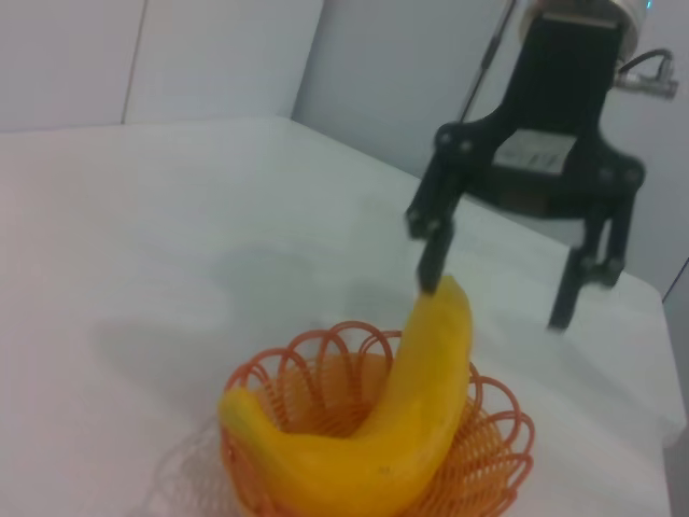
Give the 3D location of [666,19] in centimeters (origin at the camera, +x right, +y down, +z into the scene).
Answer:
(43.8, -32.3, 88.0)

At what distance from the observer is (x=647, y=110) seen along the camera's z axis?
0.92 metres

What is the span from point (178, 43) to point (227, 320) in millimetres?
433

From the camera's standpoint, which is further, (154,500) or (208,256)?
(208,256)

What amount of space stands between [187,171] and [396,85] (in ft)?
1.55

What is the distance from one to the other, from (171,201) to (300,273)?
0.14 meters

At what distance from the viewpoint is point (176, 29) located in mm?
741

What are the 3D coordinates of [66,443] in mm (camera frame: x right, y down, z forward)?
(-125, 84, 305)

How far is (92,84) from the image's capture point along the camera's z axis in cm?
66.3

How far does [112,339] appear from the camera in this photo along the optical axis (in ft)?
1.27

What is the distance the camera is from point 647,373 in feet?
2.07

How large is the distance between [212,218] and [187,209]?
0.076 feet

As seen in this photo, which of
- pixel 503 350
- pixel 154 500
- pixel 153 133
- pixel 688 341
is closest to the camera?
pixel 154 500

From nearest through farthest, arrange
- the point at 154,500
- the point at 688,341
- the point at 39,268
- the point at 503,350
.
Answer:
the point at 154,500
the point at 39,268
the point at 503,350
the point at 688,341

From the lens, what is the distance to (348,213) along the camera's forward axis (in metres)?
0.74

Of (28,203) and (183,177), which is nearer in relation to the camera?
(28,203)

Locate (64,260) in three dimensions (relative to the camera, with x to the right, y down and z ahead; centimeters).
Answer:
(-18.5, -0.1, 44.7)

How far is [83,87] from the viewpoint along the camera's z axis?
65.5 cm

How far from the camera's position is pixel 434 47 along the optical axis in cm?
100.4

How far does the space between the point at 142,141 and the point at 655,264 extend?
2.386 feet

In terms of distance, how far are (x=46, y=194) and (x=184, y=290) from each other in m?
0.15

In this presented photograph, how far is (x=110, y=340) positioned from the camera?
38.5 cm

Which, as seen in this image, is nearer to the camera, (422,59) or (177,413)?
(177,413)
